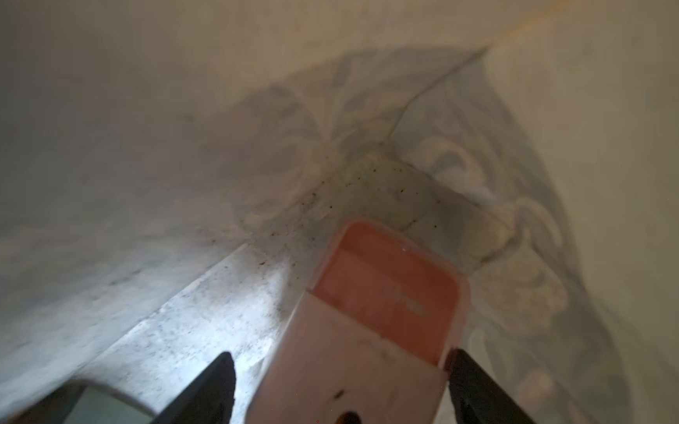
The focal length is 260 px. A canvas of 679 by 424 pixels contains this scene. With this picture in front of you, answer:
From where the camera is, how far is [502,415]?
0.222ft

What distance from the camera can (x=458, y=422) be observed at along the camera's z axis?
9.0 cm

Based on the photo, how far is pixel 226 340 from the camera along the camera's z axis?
0.454 feet

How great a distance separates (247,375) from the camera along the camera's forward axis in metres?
0.140

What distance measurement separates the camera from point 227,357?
0.294 ft

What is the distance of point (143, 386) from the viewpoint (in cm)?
13.9
